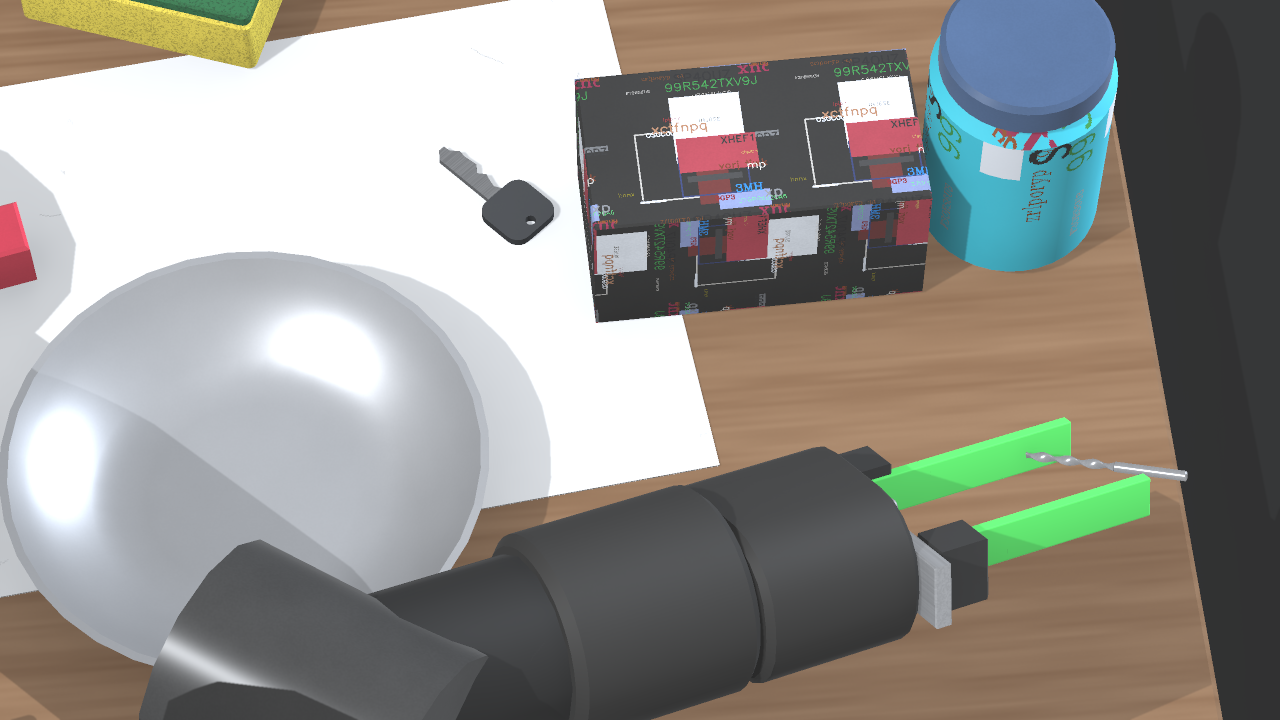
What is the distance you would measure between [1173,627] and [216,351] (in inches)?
14.20

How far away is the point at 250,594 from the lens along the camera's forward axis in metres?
1.157

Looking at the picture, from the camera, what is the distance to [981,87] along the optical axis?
140.5 centimetres

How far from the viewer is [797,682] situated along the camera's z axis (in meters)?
1.403

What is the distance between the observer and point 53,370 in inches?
56.56

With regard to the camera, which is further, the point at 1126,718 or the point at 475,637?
the point at 1126,718

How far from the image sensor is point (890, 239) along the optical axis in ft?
4.761

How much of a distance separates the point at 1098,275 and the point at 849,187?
0.116 m

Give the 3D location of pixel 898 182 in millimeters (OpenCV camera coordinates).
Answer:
(93, -64, 1433)

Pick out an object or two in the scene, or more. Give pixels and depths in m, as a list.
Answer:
- bowl [238,440]: 1.449 m
- jar [1018,128]: 1.409 m

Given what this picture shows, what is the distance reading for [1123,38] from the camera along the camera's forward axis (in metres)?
1.742

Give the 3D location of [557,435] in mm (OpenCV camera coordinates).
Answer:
(-30, 27, 1454)

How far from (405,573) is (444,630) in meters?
0.240

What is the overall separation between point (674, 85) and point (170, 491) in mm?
234

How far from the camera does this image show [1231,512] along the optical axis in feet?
5.163

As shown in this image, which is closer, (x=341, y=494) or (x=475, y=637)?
(x=475, y=637)

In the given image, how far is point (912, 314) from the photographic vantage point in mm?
1481

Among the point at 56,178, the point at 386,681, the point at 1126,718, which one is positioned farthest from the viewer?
the point at 56,178
